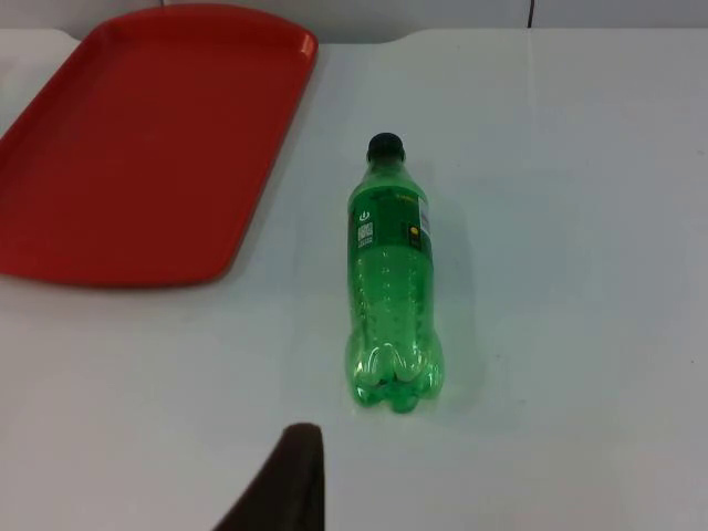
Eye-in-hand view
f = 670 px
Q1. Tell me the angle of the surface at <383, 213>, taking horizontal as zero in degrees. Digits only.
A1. 3

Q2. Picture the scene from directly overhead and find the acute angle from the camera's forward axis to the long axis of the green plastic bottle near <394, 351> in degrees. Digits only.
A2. 5

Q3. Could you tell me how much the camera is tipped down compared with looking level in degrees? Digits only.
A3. 49

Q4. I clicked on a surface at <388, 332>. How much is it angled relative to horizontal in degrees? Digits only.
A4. 19

